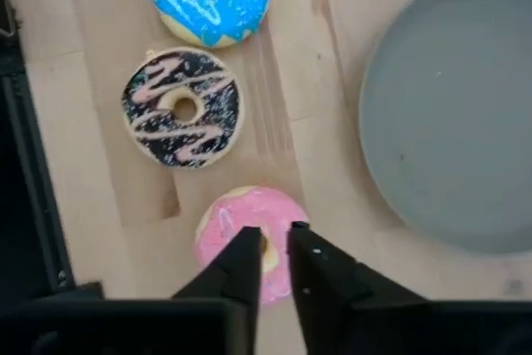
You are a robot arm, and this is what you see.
**Turn the image a quarter turn anticlockwise: which of the pink-iced donut @ (x=255, y=206) or the blue donut @ (x=220, y=20) is then nearer the right-hand edge? Return JSON.**
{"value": "the pink-iced donut"}

**Is the round grey plate @ (x=459, y=99)'s pixel x-coordinate less than half the image width? Return JSON.**
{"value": "no"}

**If the right half of the photo were blacked out, could you still see the part of the round grey plate @ (x=459, y=99)? Return JSON.**
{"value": "no"}

**Which side of the photo, top or bottom, should a crop start from so that the pink-iced donut @ (x=255, y=206) disappears before the blue donut @ (x=220, y=20)? Return JSON.**
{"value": "bottom"}

